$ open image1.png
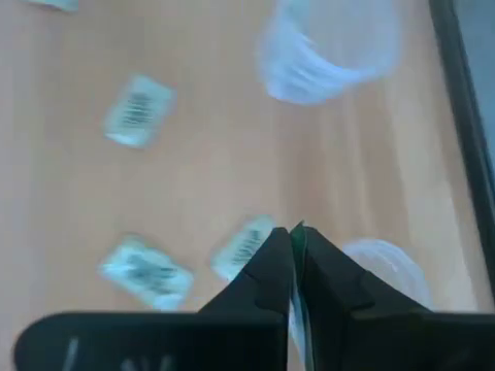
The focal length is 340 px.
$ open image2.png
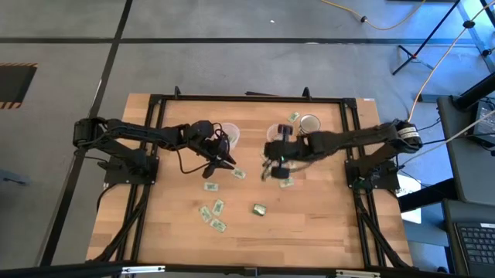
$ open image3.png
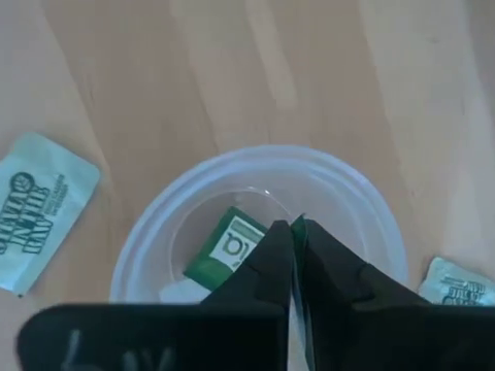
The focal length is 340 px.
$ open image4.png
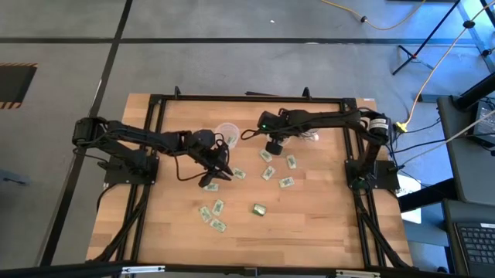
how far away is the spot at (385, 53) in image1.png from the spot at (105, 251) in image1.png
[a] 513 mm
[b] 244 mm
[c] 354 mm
c
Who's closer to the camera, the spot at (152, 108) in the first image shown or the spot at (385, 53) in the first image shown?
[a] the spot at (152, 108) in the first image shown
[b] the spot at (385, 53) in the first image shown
a
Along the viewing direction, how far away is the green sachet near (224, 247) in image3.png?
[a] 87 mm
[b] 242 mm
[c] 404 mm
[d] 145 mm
d
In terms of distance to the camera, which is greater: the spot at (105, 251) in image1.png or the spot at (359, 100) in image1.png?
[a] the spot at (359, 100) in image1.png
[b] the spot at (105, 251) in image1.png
a
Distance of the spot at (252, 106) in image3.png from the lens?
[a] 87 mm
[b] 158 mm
b
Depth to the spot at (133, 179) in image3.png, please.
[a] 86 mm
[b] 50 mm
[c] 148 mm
c
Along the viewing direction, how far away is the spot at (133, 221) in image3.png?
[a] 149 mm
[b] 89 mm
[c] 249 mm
a
